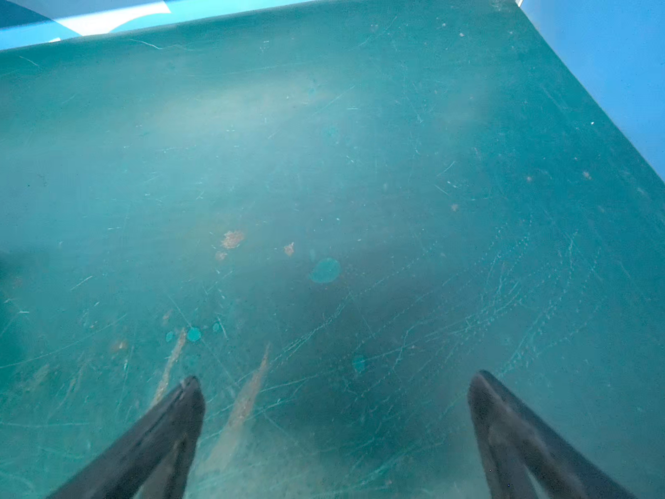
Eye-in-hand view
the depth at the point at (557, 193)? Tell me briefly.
19.1 cm from the camera.
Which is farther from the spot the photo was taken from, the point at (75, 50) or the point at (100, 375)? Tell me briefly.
The point at (75, 50), by depth.
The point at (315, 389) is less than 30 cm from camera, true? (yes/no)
Yes
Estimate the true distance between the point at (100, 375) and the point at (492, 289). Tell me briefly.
About 23.1 cm apart.
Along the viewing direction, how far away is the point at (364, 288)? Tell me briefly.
Roughly 17.3 cm from the viewpoint.
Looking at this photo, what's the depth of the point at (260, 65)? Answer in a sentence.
Its depth is about 26.1 cm.
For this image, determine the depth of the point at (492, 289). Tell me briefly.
Close to 16.9 cm.
